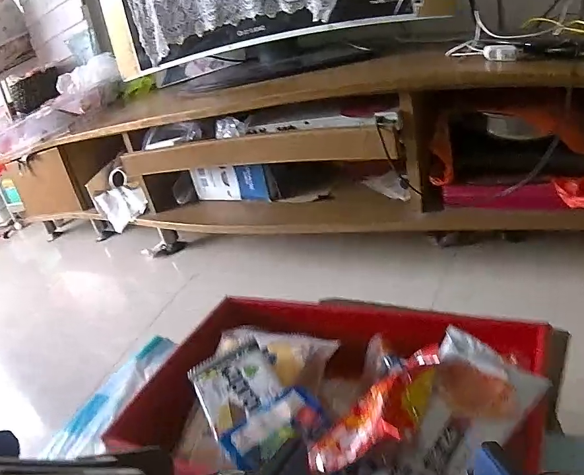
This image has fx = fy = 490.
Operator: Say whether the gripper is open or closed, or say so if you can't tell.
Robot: Can't tell for sure
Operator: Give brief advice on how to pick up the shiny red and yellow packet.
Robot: Pinch it gently, without crushing it
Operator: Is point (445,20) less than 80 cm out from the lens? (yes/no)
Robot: no
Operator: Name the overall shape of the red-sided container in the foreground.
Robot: Rectangular, like an open box
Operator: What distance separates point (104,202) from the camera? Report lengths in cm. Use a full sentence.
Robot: Measured from the camera, point (104,202) is 132.3 cm away.
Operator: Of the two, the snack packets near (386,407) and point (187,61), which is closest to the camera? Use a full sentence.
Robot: Of the snack packets near (386,407) and point (187,61), nearest the camera position is the snack packets near (386,407).
